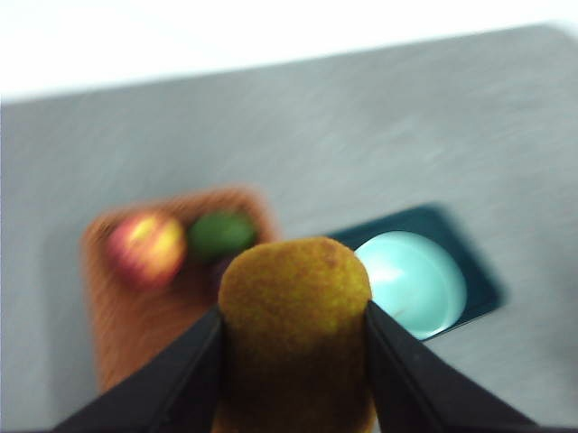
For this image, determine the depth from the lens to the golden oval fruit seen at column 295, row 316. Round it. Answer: 10 cm
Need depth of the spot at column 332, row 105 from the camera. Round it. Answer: 68 cm
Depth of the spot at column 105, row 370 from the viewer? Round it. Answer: 36 cm
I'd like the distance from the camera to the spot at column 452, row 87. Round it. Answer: 74 cm
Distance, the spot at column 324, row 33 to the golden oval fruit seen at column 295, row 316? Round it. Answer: 71 cm
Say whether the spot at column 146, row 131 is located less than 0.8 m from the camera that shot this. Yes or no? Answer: yes
